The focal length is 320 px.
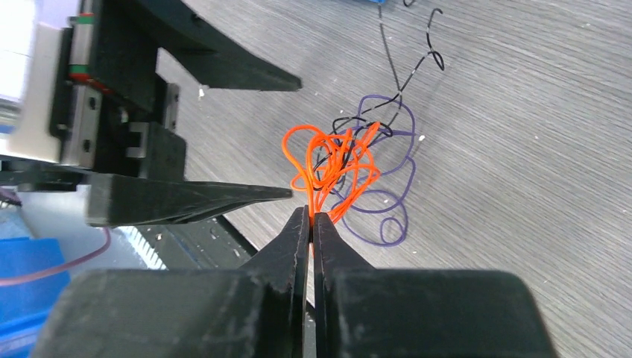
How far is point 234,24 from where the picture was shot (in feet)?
1.247

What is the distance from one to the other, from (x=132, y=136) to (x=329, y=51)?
0.207 meters

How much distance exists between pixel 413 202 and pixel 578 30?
16.9 centimetres

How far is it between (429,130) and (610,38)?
12.9cm

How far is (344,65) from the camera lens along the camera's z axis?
31.0 cm

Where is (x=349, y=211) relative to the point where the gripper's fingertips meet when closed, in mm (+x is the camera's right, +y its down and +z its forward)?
(33, 12, 153)

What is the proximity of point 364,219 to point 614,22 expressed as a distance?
22.7 centimetres

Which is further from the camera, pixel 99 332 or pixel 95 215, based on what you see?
pixel 95 215

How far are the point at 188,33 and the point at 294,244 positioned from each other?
0.455 feet

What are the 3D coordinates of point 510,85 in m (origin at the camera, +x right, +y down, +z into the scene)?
(0.147, -0.072, 0.243)

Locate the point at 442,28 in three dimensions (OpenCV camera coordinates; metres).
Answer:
(0.104, -0.127, 0.268)

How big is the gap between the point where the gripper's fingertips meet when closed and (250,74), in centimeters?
11.6

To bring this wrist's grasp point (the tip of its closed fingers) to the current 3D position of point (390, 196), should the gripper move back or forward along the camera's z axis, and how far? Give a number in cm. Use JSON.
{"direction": "forward", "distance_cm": 13.5}

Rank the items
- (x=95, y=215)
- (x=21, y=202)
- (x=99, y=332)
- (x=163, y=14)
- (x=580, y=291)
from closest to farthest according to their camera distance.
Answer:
(x=99, y=332) < (x=95, y=215) < (x=163, y=14) < (x=580, y=291) < (x=21, y=202)

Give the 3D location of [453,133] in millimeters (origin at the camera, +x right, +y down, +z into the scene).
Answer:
(110, -38, 262)

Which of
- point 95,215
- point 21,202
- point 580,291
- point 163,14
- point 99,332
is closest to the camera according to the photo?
point 99,332

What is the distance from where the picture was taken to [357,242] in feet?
0.978

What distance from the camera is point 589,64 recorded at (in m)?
0.221

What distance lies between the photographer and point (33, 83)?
127 mm

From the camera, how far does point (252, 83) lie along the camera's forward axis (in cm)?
22.8

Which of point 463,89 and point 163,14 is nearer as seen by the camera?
point 163,14

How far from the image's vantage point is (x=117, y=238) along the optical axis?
0.474 metres

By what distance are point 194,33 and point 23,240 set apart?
0.598 metres

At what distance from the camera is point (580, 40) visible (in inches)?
8.81

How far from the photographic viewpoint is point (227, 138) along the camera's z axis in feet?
1.243

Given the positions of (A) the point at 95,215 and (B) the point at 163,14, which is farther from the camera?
(B) the point at 163,14

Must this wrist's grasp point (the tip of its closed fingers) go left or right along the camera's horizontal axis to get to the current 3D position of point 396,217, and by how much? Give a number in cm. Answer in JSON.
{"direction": "right", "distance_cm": 7.2}
